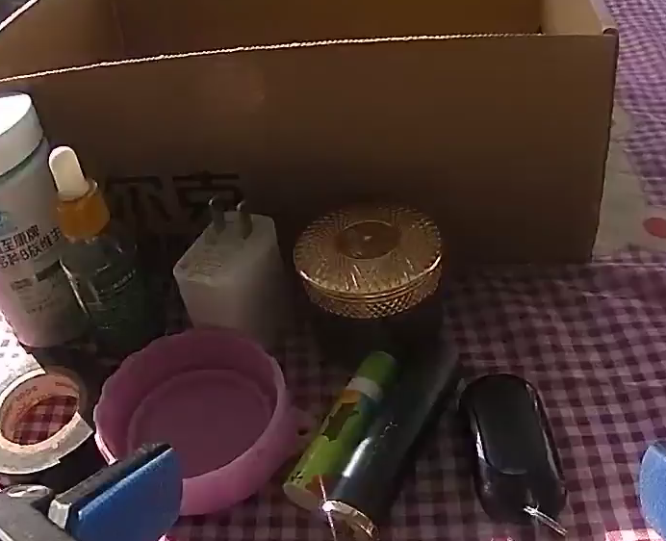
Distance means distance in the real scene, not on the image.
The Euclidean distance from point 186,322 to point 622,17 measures 16 inches.
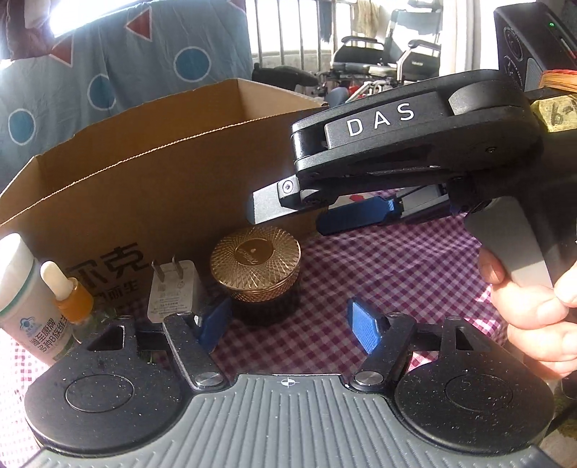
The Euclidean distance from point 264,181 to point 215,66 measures 56 inches.
